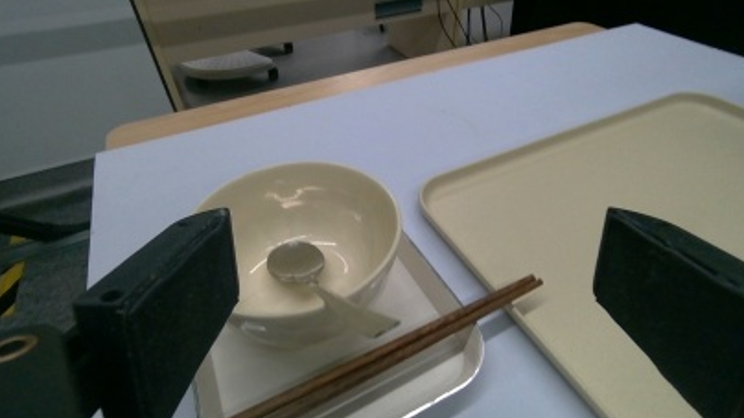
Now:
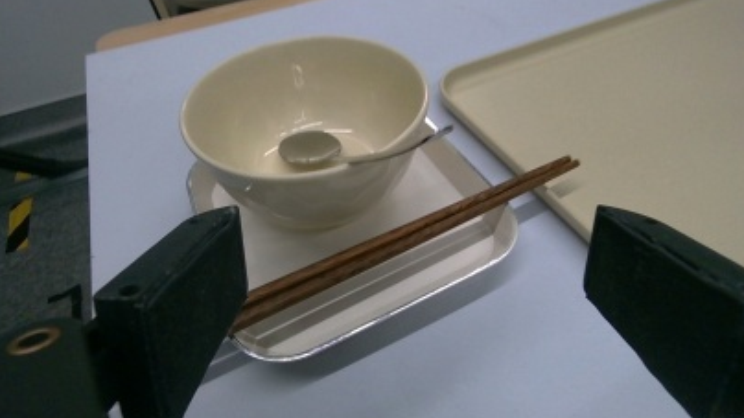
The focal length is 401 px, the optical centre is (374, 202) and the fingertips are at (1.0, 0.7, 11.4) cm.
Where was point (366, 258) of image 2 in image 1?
[341, 382]
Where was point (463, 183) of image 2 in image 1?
[436, 298]
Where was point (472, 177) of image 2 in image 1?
[444, 294]
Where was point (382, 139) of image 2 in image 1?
[361, 257]
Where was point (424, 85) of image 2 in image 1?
[397, 215]
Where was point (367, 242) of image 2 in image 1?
[343, 365]
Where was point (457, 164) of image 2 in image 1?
[431, 280]
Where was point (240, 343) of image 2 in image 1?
out of view
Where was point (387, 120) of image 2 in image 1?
[367, 239]
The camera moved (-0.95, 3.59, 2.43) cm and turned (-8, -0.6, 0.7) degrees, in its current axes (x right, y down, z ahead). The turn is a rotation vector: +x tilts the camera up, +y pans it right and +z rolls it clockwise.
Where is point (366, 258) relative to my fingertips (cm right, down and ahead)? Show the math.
Match in image 1: (341, 382)
Lens distortion: small
Corrected for the turn = (341, 382) rotated by (8, 0.6, -0.7) degrees = (349, 319)
Parallax in y = 319 - 258 = 61 px
Pixels from centre = 319 - 202 = 117 px
Depth = (focal length * move down - pixels from centre * move ahead) / parallax = (401 * 3.59 - 117 * 2.43) / 61 = (1439.59 - 284.31) / 61 = 1155.28 / 61 = 18.9 cm
Right of the camera = (x - centre x) * depth / focal length = (366 - 374) * 18.9 / 401 = -0.4 cm
Down from the camera = (y - centre y) * depth / focal length = (258 - 202) * 18.9 / 401 = 2.6 cm
Offset = (right, down, depth) - fingertips = (-0.4, 2.6, 18.9) - (1.0, 0.7, 11.4) = (-1.4, 1.9, 7.5) cm
Would the fingertips close on that exact spot? no
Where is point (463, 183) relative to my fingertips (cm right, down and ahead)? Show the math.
Match in image 1: (436, 298)
Lens distortion: small
Corrected for the turn = (436, 298) rotated by (8, 0.6, -0.7) degrees = (440, 240)
Parallax in y = 240 - 183 = 57 px
Pixels from centre = 240 - 202 = 38 px
Depth = (focal length * move down - pixels from centre * move ahead) / parallax = (401 * 3.59 - 38 * 2.43) / 57 = (1439.59 - 92.34) / 57 = 1347.25 / 57 = 23.6 cm
Right of the camera = (x - centre x) * depth / focal length = (463 - 374) * 23.6 / 401 = 5.2 cm
Down from the camera = (y - centre y) * depth / focal length = (183 - 202) * 23.6 / 401 = -1.1 cm
Offset = (right, down, depth) - fingertips = (5.2, -1.1, 23.6) - (1.0, 0.7, 11.4) = (4.2, -1.8, 12.2) cm
Would the fingertips close on that exact spot? no
